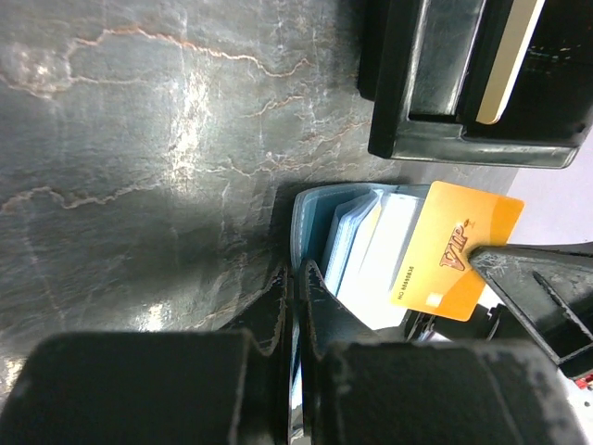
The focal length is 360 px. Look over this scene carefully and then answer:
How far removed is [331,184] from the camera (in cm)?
16.4

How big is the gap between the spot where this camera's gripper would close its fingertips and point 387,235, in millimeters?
75

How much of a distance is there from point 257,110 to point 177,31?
34 millimetres

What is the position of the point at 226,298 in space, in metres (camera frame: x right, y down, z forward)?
(-0.029, 0.029, 0.140)

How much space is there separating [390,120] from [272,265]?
7.7cm

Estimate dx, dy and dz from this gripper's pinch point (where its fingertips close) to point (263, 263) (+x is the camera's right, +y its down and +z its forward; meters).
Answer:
(-0.014, -0.003, 0.000)

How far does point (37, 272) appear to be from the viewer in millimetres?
81

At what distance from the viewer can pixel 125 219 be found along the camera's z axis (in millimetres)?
93

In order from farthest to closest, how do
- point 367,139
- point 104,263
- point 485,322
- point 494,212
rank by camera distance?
point 485,322 → point 494,212 → point 367,139 → point 104,263

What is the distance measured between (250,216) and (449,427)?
0.354 ft

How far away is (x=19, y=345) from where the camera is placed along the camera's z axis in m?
0.085

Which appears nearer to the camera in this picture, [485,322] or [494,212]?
[494,212]

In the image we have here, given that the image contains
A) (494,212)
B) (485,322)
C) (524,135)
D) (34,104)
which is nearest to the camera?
(34,104)

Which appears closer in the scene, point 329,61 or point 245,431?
point 245,431

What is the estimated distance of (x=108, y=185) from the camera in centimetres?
8.6

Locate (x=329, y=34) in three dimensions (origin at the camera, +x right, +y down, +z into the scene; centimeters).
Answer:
(0.9, -6.4, 12.2)

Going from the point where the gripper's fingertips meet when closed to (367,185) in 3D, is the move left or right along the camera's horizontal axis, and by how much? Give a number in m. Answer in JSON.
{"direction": "right", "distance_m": 0.034}

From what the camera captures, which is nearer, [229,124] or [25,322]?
[25,322]

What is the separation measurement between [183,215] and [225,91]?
3.7 cm

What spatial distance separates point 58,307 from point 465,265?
0.203 m

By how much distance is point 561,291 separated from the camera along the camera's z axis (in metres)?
0.209

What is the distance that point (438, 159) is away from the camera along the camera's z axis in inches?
4.77

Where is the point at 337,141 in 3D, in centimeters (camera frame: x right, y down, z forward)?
(1.5, -3.5, 15.3)

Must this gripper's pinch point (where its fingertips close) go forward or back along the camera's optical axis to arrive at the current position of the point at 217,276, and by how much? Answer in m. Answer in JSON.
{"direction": "back", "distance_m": 0.019}

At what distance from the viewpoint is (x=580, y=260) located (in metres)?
0.202

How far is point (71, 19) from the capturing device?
0.067 metres

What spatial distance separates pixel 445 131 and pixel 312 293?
2.62 inches
